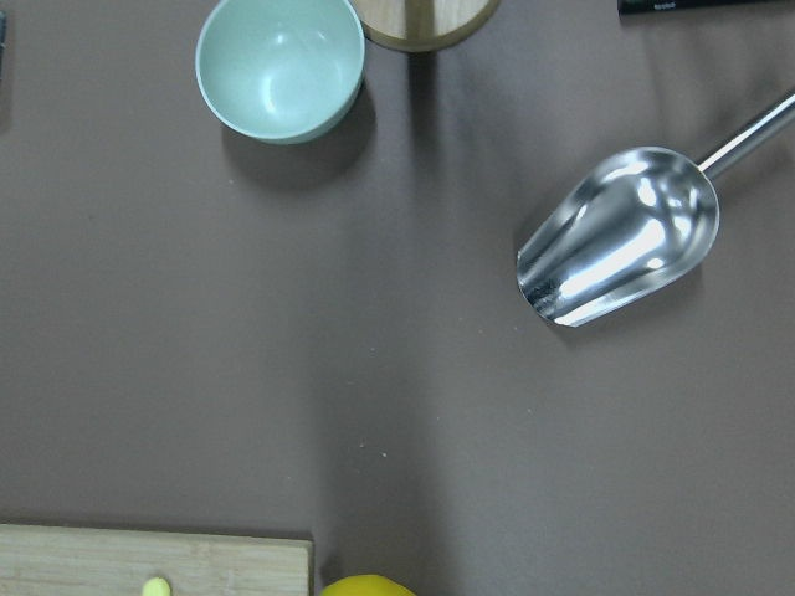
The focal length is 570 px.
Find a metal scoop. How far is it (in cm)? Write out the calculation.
Location: (636, 226)
Opposite edges: (636, 148), (695, 266)
Size in the image = √((695 − 636)² + (266 − 148)²) = 132 px
Physical size ≈ 9.4 cm
Depth = focal length × physical size ÷ size in the image = 570 × 9.4 ÷ 132 = 40.6 cm
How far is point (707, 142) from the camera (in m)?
0.45
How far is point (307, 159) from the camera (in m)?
0.49
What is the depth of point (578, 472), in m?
0.43
